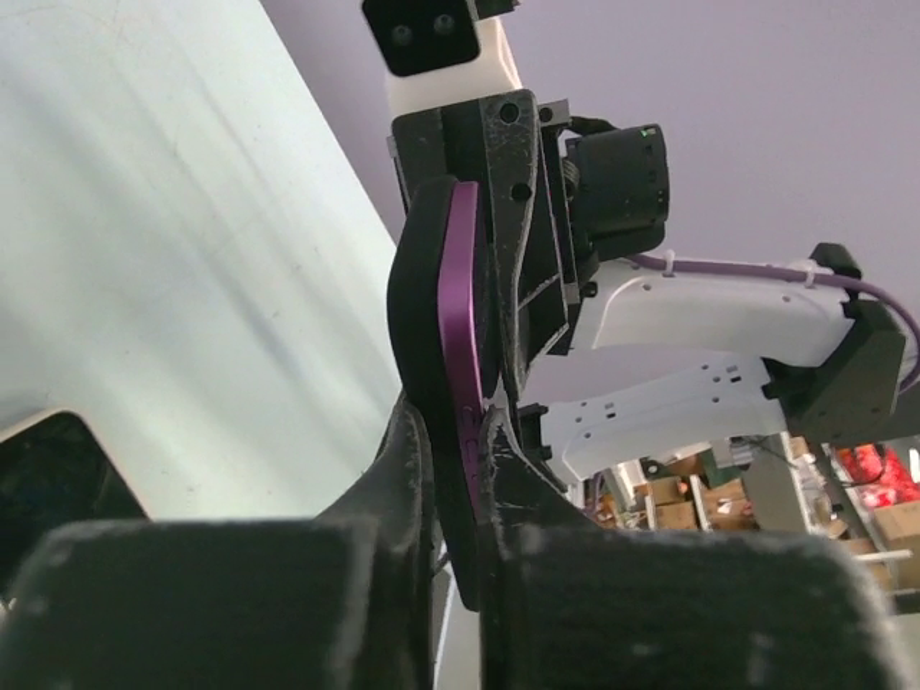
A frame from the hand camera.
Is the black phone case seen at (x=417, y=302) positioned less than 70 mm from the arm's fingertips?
Yes.
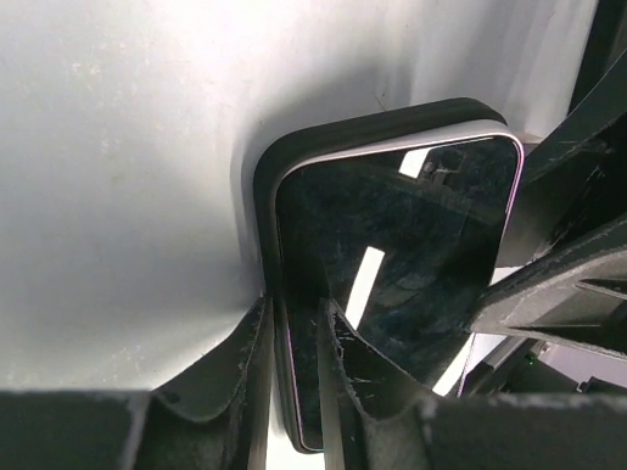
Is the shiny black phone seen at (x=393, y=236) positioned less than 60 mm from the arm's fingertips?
Yes.
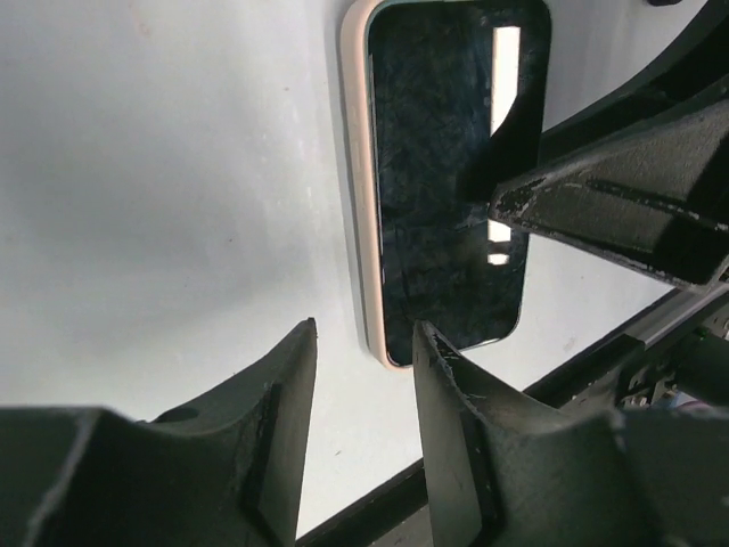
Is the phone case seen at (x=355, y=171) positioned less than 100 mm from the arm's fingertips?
Yes.
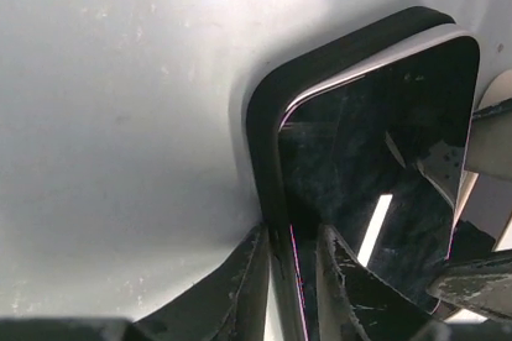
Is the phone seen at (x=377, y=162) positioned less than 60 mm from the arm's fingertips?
Yes.
